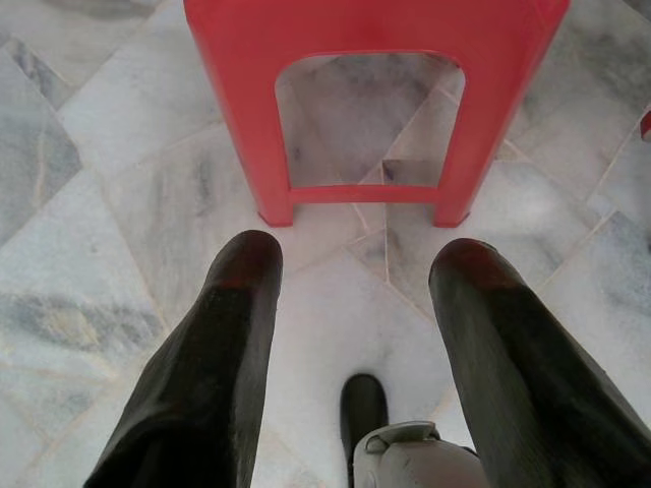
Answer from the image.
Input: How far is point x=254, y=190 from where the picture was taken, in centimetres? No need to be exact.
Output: 55 centimetres
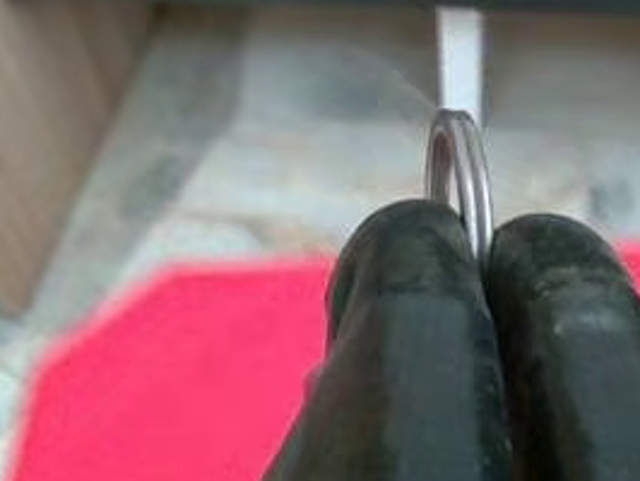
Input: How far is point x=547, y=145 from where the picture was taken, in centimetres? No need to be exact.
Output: 98 centimetres
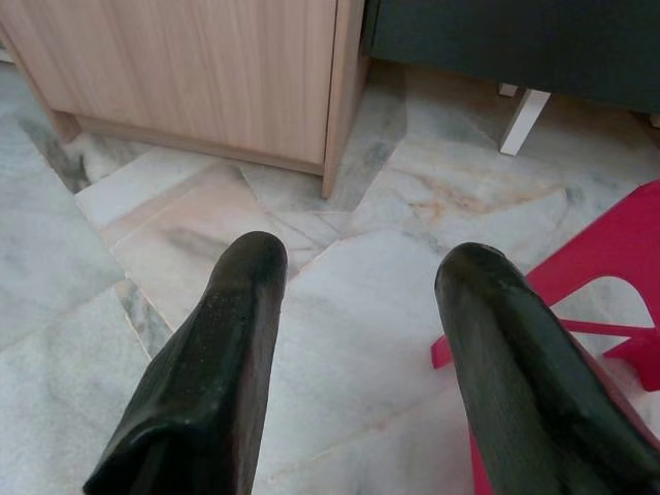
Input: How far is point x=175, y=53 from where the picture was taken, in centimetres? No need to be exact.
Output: 66 centimetres
